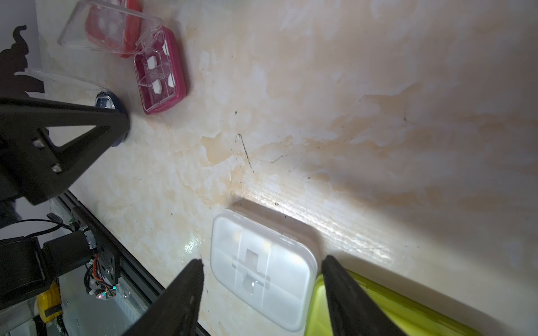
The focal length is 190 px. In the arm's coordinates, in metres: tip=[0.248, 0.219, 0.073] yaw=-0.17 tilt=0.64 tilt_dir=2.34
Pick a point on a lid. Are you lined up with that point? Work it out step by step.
Lid: at (264, 265)
Spot straight below the gripper: (307, 223)
Error right in the picture ≈ -0.029 m
Error up in the picture ≈ -0.032 m
Picture right, in the arm's axes = (cos(yaw), sin(yaw)) = (cos(-0.17), sin(-0.17)) = (0.986, -0.169)
Picture up, in the arm's axes = (-sin(yaw), cos(yaw)) = (0.169, 0.986)
Move = error right × picture right + error up × picture up = -0.029 × (0.986, -0.169) + (-0.032) × (0.169, 0.986) = (-0.034, -0.027) m
Target = tip + move = (0.248, 0.219) + (-0.034, -0.027) = (0.214, 0.192) m
Distance to move = √((-0.034)² + (-0.027)²) = 0.043 m
Lined up (within 0.02 m)? 0.043 ≥ 0.02, so no
